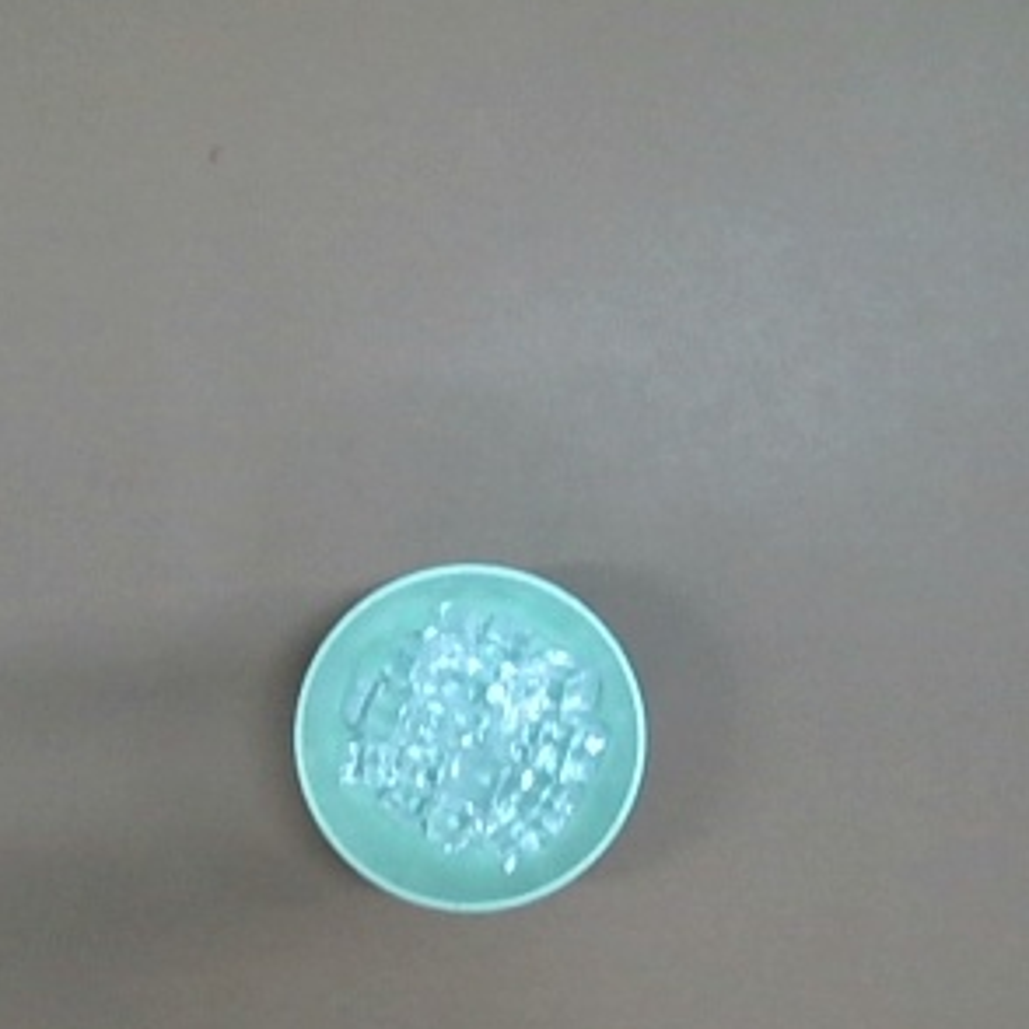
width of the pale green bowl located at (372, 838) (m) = 0.135
